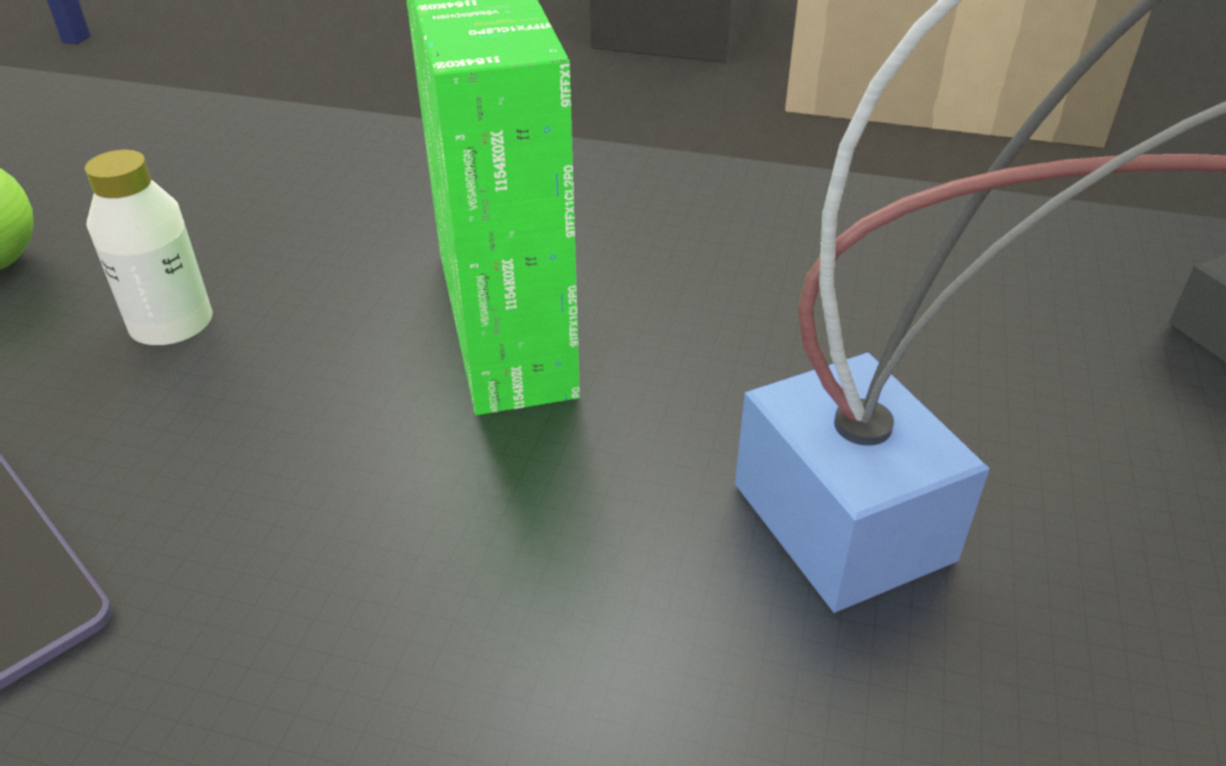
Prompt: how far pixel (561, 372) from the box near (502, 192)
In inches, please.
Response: Roughly 4.6 in

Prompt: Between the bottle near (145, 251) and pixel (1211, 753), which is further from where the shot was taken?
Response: The bottle near (145, 251)

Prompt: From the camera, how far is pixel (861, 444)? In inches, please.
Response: Roughly 17.4 in

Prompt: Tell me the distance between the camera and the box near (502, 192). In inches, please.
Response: Roughly 18.5 in

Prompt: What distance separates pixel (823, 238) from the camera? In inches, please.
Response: Roughly 15.9 in

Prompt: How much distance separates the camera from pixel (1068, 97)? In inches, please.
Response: Roughly 86.4 in

